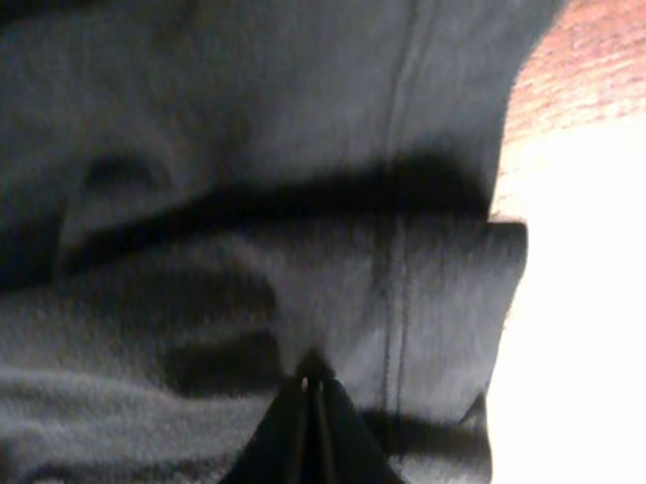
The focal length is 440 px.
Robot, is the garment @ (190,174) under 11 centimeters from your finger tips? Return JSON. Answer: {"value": true}
